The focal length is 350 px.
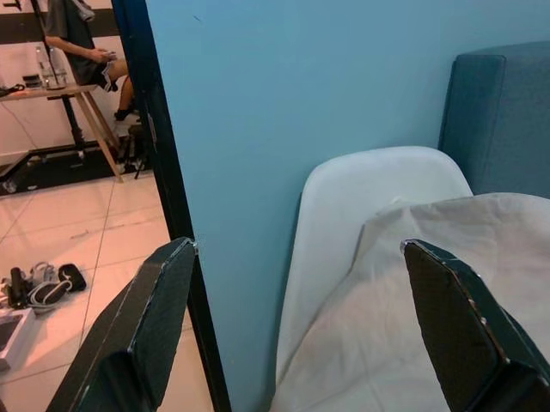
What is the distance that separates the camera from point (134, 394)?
0.237 feet

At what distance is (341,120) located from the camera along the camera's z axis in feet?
1.61

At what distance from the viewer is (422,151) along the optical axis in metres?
0.53

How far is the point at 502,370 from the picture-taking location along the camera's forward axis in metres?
0.07

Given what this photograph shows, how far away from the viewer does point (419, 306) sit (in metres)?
0.10

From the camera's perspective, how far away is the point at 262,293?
1.876 feet

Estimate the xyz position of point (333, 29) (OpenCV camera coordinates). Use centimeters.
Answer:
(6.9, -21.7, 43.2)

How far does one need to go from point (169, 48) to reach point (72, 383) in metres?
0.38

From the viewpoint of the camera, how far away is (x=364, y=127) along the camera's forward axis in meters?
0.51

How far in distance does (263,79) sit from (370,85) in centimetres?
15.5

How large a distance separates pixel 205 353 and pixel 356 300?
11.97 inches

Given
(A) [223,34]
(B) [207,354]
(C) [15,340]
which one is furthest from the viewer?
(C) [15,340]

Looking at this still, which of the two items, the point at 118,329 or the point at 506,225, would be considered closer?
the point at 118,329

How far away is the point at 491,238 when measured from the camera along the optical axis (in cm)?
41.4

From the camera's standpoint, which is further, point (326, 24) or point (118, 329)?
point (326, 24)

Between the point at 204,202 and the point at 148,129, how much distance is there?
0.12 meters

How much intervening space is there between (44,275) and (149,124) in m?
1.35

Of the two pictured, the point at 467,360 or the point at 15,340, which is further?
the point at 15,340

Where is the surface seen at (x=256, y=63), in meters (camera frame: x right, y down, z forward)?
(-0.025, -0.170, 0.418)

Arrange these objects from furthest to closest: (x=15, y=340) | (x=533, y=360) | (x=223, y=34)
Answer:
1. (x=15, y=340)
2. (x=223, y=34)
3. (x=533, y=360)

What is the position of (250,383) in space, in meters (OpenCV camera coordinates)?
(-0.051, 0.335, 0.659)

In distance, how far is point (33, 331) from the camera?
1.24m

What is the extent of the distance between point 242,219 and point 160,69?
22.0cm
